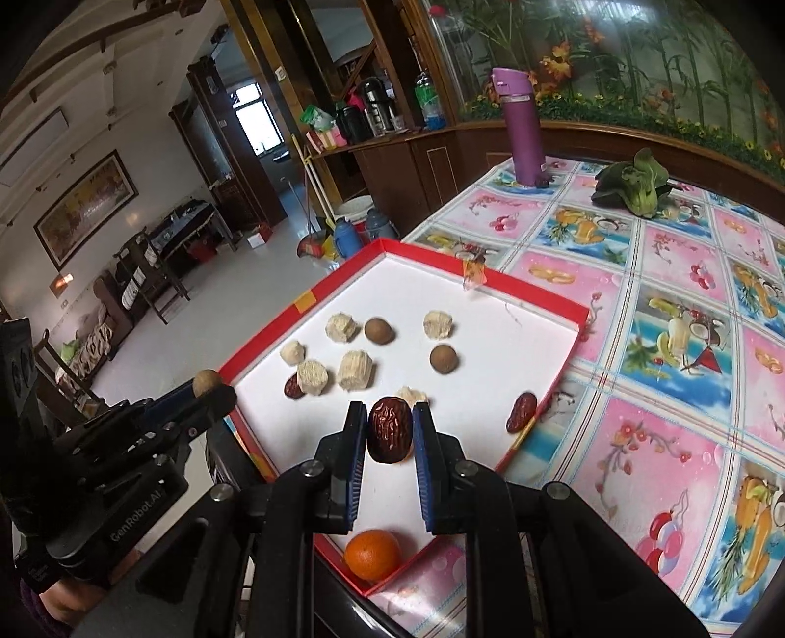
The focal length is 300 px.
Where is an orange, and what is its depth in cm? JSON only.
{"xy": [372, 553], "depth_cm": 13.3}
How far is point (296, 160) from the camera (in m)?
1.880
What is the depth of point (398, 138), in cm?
126.5
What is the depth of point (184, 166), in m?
3.341
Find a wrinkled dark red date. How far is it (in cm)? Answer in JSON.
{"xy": [389, 436], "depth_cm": 10.6}
